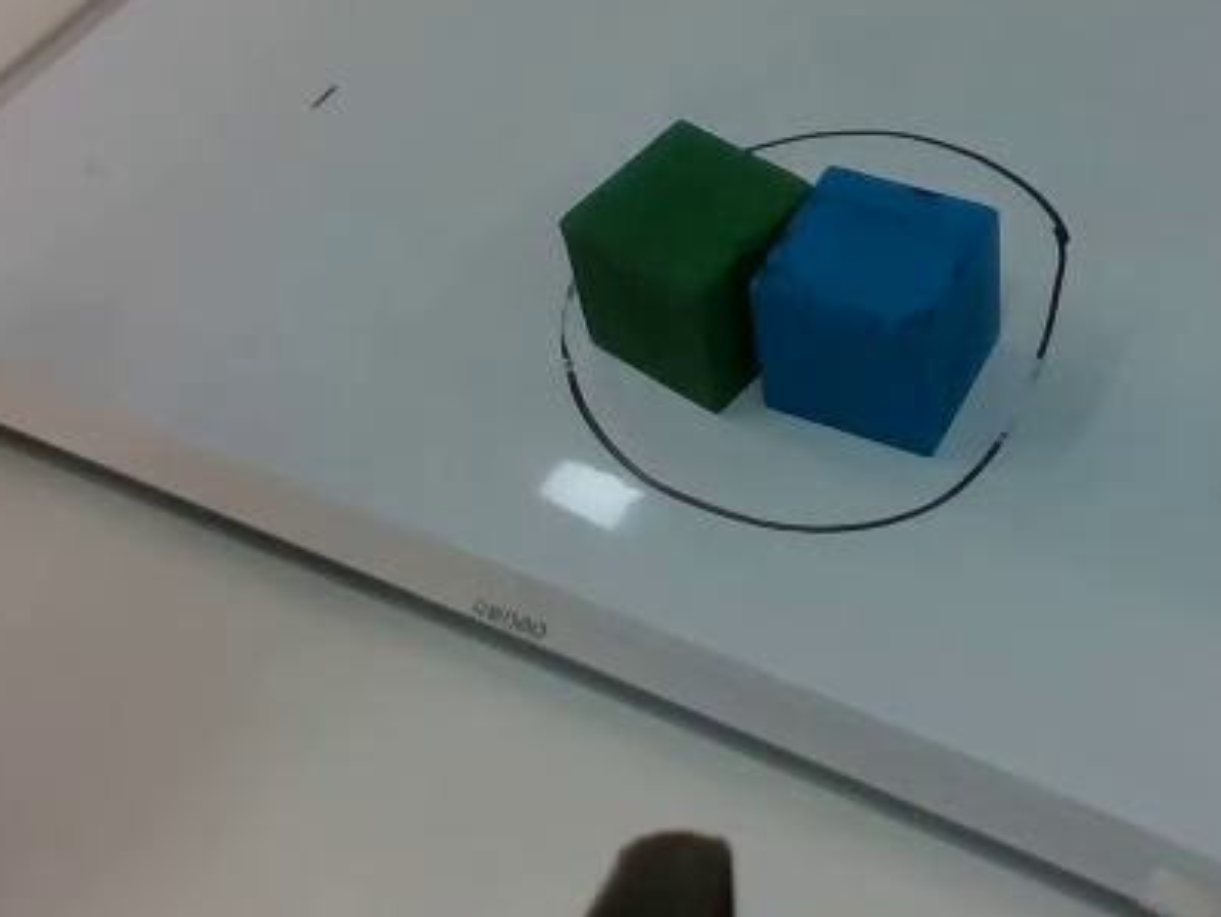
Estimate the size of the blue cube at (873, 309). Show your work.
Actual size ~ 6.8 cm
Opposite edges: (837, 428), (912, 188)
Size in the image = sqrt((912 - 837)**2 + (428 - 188)**2) = 251 px
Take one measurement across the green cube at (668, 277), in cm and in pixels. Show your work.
Actual size ~ 6.8 cm
Opposite edges: (627, 361), (735, 144)
Size in the image = sqrt((735 - 627)**2 + (361 - 144)**2) = 242 px
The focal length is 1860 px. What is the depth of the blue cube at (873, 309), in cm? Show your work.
Depth = focal length * actual size / size in the image = 1860 * 6.8 / 251 = 50.4 cm
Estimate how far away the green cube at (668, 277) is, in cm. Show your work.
Depth = focal length * actual size / size in the image = 1860 * 6.8 / 242 = 52.3 cm
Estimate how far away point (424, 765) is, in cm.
46.1
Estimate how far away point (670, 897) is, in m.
0.106
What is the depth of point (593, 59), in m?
0.634
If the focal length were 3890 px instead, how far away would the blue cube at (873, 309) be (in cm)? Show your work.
Depth = focal length * actual size / size in the image = 3890 * 6.8 / 251 = 105.4 cm
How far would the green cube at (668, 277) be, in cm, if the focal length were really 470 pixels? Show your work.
Depth = focal length * actual size / size in the image = 470 * 6.8 / 242 = 13.2 cm
